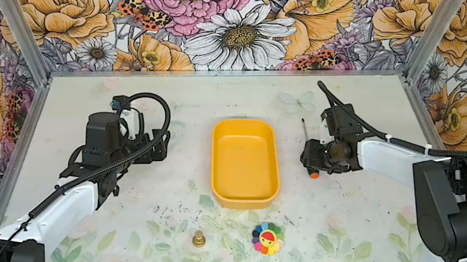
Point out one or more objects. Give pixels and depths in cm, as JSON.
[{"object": "multicolour round toy", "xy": [267, 239], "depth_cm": 88.5}]
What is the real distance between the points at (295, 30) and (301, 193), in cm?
48.4
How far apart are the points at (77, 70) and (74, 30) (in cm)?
16.3
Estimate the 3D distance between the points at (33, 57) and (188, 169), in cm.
60.9
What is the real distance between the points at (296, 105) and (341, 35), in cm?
25.3
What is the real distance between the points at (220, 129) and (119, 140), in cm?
36.0
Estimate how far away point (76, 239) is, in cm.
89.6
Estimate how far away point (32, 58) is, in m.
1.200
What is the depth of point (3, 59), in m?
1.052
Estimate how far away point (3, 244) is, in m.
0.471
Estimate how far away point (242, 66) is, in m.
1.265
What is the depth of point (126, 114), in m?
0.810
